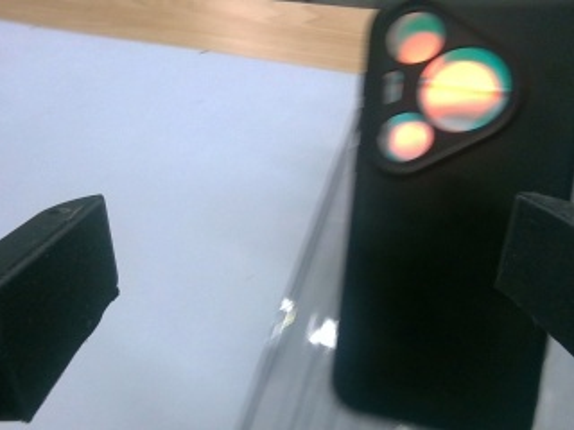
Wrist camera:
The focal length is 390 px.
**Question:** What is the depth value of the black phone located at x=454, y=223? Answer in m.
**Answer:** 0.149 meters

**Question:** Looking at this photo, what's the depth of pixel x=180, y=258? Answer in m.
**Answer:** 0.226 meters

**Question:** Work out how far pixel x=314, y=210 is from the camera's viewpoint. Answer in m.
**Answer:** 0.226 meters

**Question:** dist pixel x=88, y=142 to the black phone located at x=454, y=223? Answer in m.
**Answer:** 0.259 meters

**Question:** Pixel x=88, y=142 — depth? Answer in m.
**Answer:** 0.287 meters

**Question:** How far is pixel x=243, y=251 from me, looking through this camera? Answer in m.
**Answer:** 0.221 meters

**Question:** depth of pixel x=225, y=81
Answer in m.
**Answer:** 0.295 meters

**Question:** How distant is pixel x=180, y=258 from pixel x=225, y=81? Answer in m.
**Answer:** 0.145 meters

